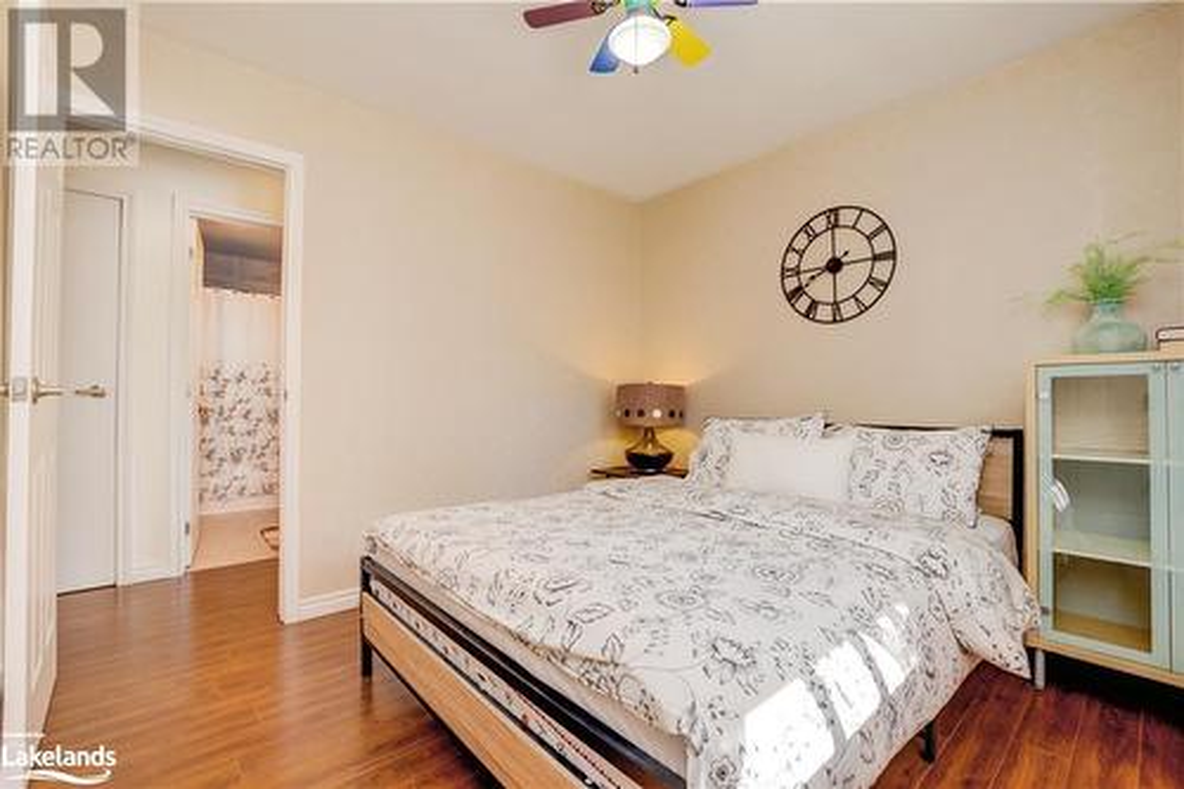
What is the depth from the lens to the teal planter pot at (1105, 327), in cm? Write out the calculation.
Edges: (1073, 336), (1146, 336)
True size across the view ≈ 27.7 cm
Size in the image = 1146 − 1073 = 73 px
Focal length ≈ 540 px
Distance from the camera = focal length × true size ÷ size in the image = 540 × 27.7 ÷ 73 = 204.9 cm
